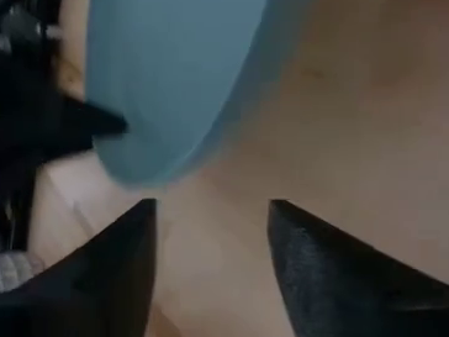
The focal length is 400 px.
Robot, how far are your fingertips from the plate at [181, 36]? Measure in cm. Number only. 10.8
